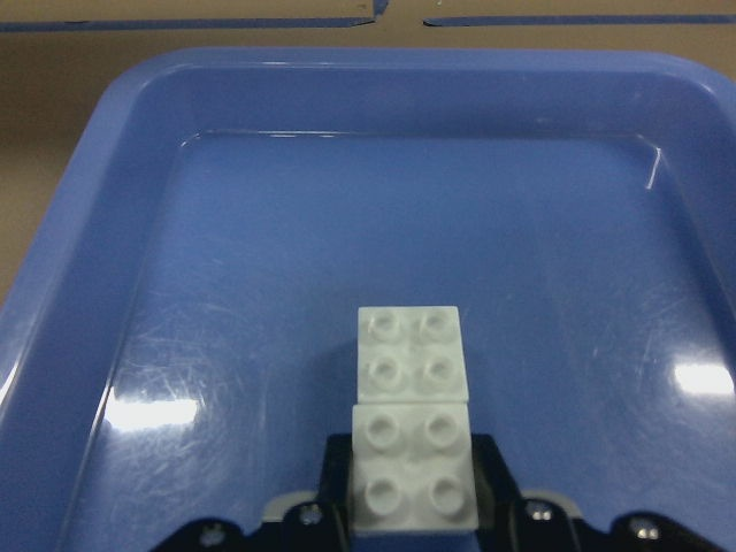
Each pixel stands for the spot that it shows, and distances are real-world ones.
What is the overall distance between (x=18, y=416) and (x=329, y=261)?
0.110m

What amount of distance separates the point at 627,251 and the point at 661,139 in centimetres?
6.5

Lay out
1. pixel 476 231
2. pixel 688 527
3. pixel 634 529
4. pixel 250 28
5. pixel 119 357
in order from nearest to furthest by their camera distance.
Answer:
1. pixel 634 529
2. pixel 688 527
3. pixel 119 357
4. pixel 476 231
5. pixel 250 28

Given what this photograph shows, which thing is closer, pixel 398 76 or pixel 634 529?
pixel 634 529

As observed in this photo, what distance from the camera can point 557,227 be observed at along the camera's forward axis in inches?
8.52

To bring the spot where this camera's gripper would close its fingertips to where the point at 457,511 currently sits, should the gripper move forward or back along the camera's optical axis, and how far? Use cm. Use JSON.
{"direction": "back", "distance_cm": 2.6}

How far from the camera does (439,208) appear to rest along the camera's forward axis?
0.729ft

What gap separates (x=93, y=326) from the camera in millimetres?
177

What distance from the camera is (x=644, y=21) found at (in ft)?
1.020

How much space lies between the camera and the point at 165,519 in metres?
0.153

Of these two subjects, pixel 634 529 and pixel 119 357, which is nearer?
pixel 634 529

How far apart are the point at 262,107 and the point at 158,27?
11.8cm

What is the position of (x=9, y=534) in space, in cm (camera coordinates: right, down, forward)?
(-9.4, 6.7, 13.8)

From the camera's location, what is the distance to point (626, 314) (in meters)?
0.193

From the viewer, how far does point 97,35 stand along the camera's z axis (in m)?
0.299

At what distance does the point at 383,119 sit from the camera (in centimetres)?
24.3

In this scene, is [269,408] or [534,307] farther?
[534,307]

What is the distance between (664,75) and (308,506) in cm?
22.4

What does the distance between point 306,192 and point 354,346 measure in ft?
0.250

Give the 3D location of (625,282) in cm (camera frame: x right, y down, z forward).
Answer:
(9.6, 0.2, 20.1)

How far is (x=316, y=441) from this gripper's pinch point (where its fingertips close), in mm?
30

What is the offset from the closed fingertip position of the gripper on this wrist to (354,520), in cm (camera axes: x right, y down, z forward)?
(-1.6, 0.4, -2.5)

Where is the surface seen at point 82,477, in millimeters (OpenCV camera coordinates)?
(-86, 60, 159)

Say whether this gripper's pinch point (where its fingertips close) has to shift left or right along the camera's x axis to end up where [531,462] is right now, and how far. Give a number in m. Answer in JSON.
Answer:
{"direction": "right", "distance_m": 0.037}

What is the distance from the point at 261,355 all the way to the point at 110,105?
120 millimetres

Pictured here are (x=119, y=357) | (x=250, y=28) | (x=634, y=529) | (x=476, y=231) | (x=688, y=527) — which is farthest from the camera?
(x=250, y=28)

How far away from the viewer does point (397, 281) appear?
0.201m
